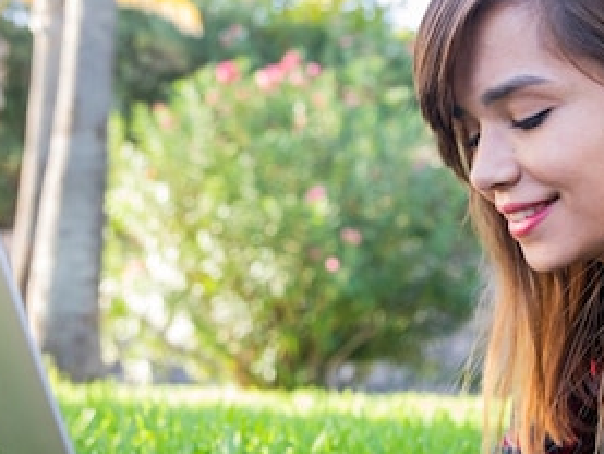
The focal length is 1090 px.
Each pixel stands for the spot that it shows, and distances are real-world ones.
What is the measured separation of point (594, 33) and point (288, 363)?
23.0 ft

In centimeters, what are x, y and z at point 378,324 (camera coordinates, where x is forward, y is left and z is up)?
(874, -62, -78)

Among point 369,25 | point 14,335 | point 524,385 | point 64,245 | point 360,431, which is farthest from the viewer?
point 369,25

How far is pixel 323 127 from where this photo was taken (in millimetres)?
8662

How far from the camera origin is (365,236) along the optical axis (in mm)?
8493

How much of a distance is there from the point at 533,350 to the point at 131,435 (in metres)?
1.67

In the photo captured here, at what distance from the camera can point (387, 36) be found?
640 inches

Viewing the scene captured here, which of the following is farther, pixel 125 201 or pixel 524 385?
pixel 125 201

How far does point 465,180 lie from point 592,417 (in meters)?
0.52

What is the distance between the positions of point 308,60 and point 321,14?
1.50 m

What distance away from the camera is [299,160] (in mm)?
8422

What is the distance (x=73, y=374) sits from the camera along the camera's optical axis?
720cm

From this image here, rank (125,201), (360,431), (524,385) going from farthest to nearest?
(125,201) > (360,431) > (524,385)

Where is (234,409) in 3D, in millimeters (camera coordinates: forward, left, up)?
(4265, 262, -712)

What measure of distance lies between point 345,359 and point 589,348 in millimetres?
6877

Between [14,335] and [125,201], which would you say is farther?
[125,201]

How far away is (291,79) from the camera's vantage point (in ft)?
29.3

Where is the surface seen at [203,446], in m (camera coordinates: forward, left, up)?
(3.01, 0.27, -0.60)

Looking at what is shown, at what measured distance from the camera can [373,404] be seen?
5217 millimetres

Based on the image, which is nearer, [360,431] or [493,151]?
[493,151]

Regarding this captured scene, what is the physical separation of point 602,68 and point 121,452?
181 centimetres

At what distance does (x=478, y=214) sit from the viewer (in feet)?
6.77

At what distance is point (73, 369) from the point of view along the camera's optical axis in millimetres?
7201
